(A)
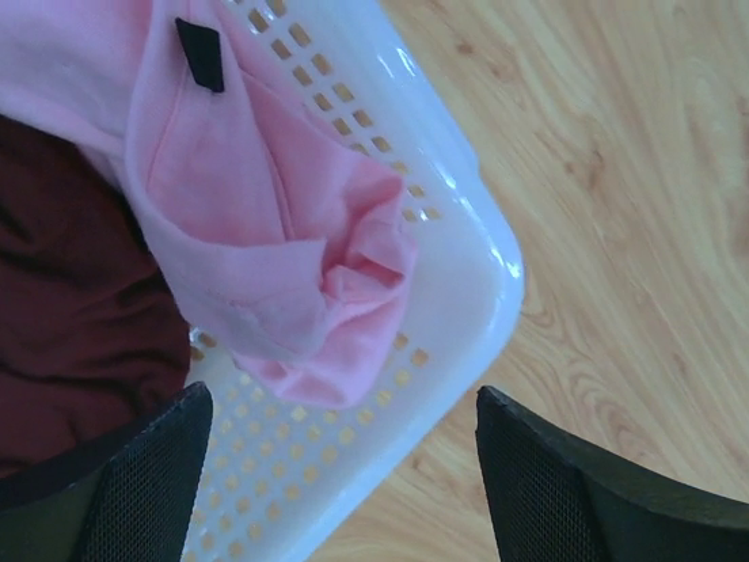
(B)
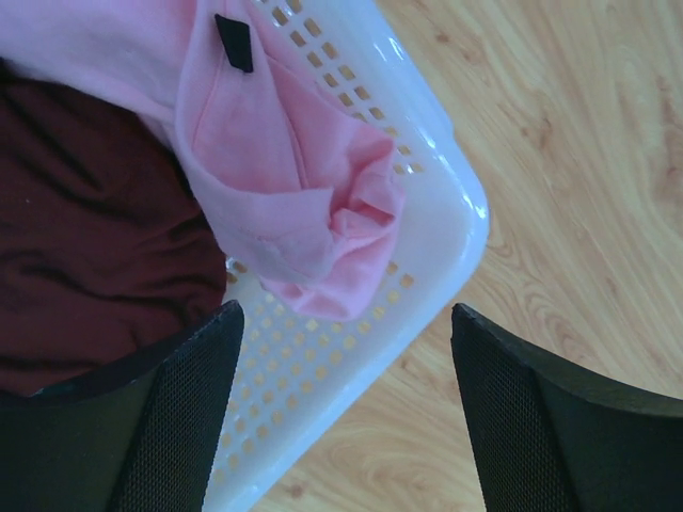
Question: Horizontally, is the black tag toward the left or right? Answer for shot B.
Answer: Left.

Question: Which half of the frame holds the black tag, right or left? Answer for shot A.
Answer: Left.

